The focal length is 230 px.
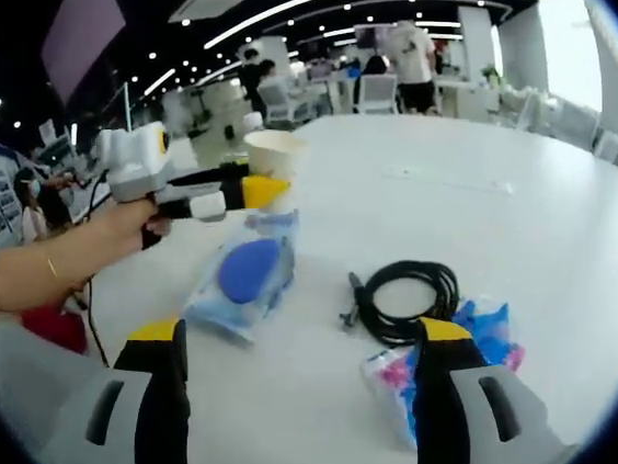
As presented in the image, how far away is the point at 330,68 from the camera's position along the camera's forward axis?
283.4 cm

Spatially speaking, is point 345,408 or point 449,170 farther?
point 449,170

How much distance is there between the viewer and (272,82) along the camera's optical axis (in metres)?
2.462

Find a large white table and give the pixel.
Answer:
[513, 215]

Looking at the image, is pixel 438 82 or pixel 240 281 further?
pixel 438 82

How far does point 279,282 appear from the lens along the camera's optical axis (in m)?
0.276

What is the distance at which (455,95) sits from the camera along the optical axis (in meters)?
2.049

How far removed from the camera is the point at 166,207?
18.7cm

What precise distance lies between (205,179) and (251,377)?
0.219m

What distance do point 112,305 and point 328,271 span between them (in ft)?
1.235

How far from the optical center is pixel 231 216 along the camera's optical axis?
1.426 ft

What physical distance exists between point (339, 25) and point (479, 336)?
576.8 centimetres

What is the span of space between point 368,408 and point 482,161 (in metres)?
0.551

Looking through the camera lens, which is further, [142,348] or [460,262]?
[460,262]

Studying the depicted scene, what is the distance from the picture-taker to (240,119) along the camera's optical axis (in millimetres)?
4321

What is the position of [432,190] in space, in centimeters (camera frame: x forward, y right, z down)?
(37.3, 22.3, -7.2)

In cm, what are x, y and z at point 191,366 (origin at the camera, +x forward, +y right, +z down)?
(20.0, -12.6, 15.0)

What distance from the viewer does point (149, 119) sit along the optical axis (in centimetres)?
382.7
